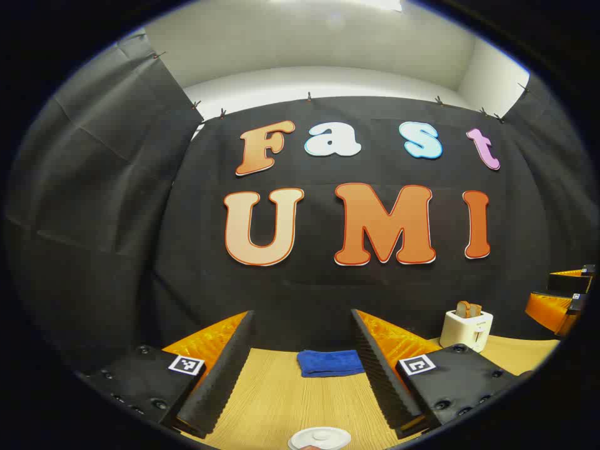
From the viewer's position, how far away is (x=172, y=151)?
2.549ft

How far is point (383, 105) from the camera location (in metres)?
0.811

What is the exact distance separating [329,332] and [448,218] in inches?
25.39

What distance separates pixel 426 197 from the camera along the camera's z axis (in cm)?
63.7

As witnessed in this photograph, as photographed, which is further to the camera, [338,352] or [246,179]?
[246,179]

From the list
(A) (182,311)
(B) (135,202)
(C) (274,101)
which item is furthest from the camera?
(C) (274,101)

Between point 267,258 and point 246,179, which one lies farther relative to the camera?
point 246,179

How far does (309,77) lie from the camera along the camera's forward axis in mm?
981

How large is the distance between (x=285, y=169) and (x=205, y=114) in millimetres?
852

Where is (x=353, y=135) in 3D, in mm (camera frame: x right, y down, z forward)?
(231, -441, 769)

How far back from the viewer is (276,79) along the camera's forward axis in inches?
39.14

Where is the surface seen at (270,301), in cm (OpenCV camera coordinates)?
(-10.6, 30.7, 65.4)

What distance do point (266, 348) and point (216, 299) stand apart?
0.293 metres

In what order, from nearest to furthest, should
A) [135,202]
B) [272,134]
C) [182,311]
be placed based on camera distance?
[135,202], [182,311], [272,134]

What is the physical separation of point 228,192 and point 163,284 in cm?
53.7

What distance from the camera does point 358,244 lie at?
65.4 centimetres

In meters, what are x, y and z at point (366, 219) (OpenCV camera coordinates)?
(0.230, -0.024, 0.664)

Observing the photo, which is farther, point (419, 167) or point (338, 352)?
point (419, 167)

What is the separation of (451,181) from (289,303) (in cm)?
82.5

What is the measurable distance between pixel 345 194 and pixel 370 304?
1.487 ft

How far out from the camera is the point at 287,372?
0.465m

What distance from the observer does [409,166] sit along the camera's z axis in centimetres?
68.5

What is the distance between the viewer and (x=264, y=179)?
30.64 inches
